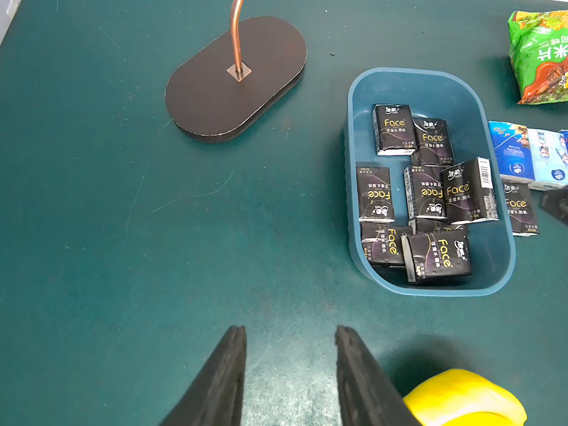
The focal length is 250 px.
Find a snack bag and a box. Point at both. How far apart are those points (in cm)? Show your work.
Snack bag: pixel (555, 62), depth ≈ 34.5 cm
Box: pixel (511, 135), depth ≈ 32.5 cm
Gap in the image plane ≈ 12.7 cm
Depth gap = 34.5 - 32.5 = 2.0 cm
Straight-line distance = √(gap in the image plane² + depth gap²) = √(12.7² + 2.0²) = 12.9 cm
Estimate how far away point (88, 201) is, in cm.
29.6
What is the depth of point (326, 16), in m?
0.400
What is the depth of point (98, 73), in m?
0.344
